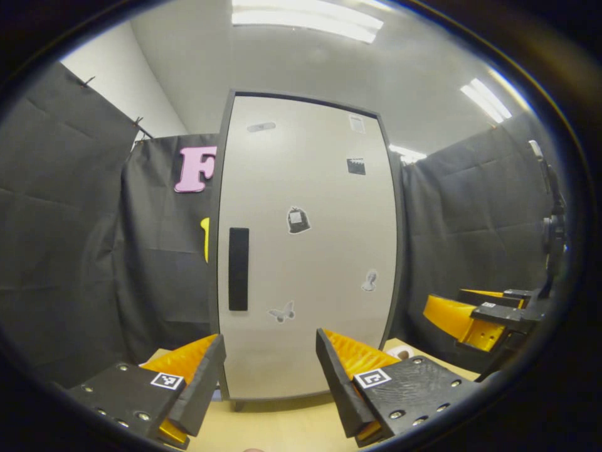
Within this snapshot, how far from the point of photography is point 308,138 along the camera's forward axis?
1.394 ft

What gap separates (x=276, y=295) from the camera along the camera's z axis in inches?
14.08

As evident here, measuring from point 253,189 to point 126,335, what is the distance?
1.214m

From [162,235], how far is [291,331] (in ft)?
3.003

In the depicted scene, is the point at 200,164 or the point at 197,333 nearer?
the point at 197,333

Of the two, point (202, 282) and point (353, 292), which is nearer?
point (353, 292)

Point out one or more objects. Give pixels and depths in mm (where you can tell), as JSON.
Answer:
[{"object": "tall pale grey cabinet", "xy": [306, 245], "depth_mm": 383}, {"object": "black vertical handle", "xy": [238, 269], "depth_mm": 343}, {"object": "dark stand", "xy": [551, 232]}, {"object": "light wooden table", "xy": [272, 427]}]

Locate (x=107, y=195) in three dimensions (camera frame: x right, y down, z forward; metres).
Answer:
(-1.045, -0.205, 0.706)

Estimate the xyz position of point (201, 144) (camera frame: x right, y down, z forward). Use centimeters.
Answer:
(-62.6, -61.7, 109.9)

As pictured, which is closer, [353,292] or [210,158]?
[353,292]

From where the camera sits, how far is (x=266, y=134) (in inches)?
15.71

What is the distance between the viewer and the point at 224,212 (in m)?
0.350

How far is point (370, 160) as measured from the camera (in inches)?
17.73

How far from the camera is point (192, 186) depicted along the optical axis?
1.032 metres

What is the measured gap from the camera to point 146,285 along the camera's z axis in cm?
78.4

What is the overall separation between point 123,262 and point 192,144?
0.949 m

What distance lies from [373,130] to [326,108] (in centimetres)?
14.4

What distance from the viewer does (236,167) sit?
367mm
